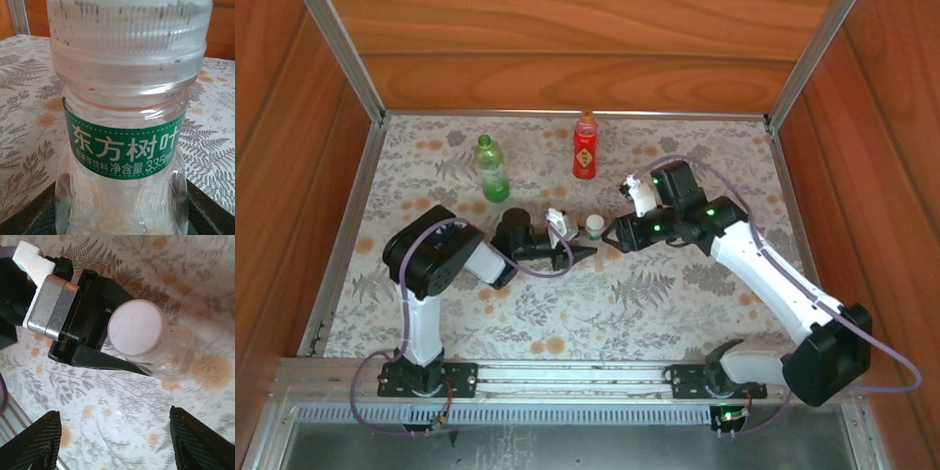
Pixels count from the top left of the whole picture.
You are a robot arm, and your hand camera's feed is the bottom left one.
- distance, fingertips to the white cap @ (136,328): 6 cm
